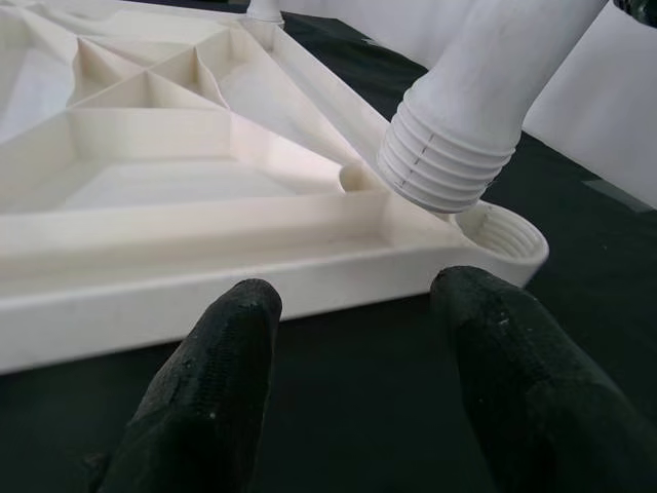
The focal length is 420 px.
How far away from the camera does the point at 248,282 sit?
0.309 ft

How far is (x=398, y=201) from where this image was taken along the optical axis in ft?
0.735

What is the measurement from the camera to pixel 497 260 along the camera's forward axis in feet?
0.659

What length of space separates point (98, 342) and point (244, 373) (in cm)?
11.5

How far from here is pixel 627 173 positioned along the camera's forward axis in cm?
42.5

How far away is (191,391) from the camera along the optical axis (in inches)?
2.39

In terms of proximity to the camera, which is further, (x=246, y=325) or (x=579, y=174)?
(x=579, y=174)

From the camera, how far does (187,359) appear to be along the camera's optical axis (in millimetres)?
66

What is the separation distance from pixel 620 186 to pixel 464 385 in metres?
0.459

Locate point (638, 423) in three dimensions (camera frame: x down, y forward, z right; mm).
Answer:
(23, 53, 39)

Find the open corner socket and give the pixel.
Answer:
(503, 232)

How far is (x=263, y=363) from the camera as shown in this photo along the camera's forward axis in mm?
77

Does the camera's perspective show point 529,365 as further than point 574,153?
No

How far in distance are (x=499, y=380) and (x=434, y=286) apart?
3.5 centimetres

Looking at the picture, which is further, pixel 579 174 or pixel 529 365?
pixel 579 174

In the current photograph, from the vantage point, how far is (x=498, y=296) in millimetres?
76

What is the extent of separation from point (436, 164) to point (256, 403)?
15.5 cm

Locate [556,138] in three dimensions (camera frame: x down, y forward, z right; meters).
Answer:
(-0.127, 0.483, 0.264)
